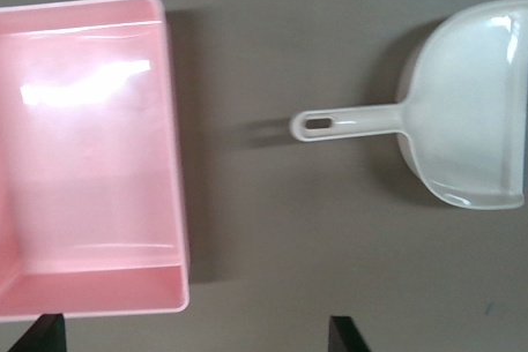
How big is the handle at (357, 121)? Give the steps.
True size ≈ 12.7 cm
Opposite edges: (290, 128), (401, 117)
Size in pixels = sqrt((401 - 290)^2 + (128 - 117)^2) = 112 px
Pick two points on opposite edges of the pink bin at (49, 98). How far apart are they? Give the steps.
True size ≈ 32.3 cm
Opposite edges: (36, 6), (64, 313)
Size in pixels = sqrt((64 - 36)^2 + (313 - 6)^2) = 308 px
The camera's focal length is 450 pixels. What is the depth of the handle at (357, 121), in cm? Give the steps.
Distance = focal length * true size / size in pixels = 450 * 12.7 / 112 = 51.0 cm
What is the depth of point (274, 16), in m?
0.514
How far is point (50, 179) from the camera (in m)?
0.554
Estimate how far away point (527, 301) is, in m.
0.571
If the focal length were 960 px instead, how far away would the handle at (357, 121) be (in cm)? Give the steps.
Distance = focal length * true size / size in pixels = 960 * 12.7 / 112 = 108.9 cm
